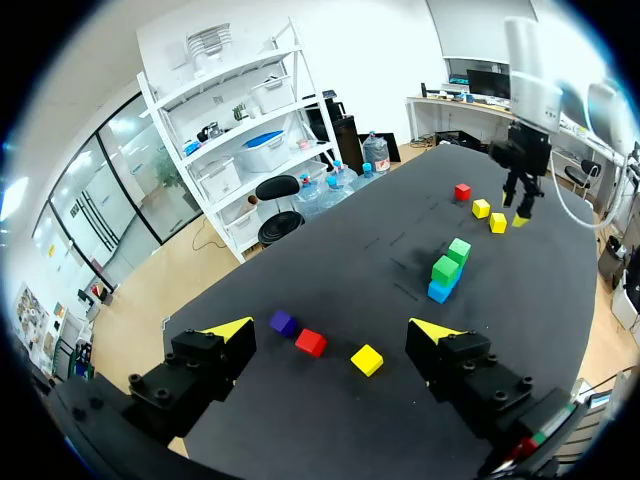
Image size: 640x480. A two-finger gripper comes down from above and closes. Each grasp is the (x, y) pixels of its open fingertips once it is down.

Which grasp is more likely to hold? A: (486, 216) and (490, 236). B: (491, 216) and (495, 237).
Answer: B

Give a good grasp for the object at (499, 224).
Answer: [[486, 226], [506, 227]]

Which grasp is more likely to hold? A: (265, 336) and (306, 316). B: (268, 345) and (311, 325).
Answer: A

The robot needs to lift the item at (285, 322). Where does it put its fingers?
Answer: [[275, 337], [295, 314]]

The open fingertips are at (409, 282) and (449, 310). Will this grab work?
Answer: No

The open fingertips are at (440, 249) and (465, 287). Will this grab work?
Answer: Yes

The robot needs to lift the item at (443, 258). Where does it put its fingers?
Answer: [[430, 265], [465, 280]]

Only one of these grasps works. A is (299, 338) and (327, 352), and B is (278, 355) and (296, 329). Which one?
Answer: A

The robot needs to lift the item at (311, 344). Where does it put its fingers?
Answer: [[298, 362], [328, 328]]

